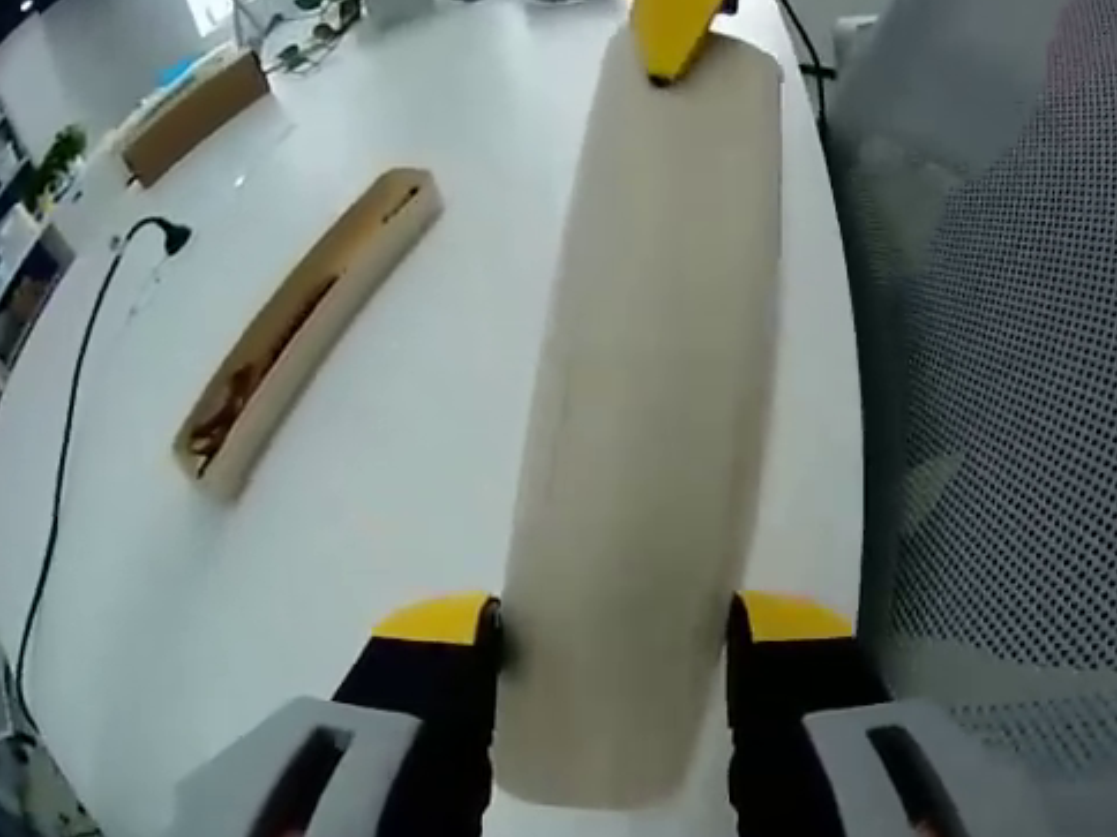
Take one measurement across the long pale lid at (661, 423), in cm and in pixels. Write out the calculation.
True span ≈ 5.6 cm
Edge pixels: (532, 405), (764, 439)
Span in pixels = √((764 − 532)² + (439 − 405)²) = 234 px
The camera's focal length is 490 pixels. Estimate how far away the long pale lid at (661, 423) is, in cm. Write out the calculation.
Depth = focal length × true span ÷ span in pixels = 490 × 5.6 ÷ 234 = 11.7 cm
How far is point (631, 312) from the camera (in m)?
0.111
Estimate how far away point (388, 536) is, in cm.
18.1
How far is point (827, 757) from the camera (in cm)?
4.7
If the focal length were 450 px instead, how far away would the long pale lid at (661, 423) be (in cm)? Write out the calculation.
Depth = focal length × true span ÷ span in pixels = 450 × 5.6 ÷ 234 = 10.8 cm
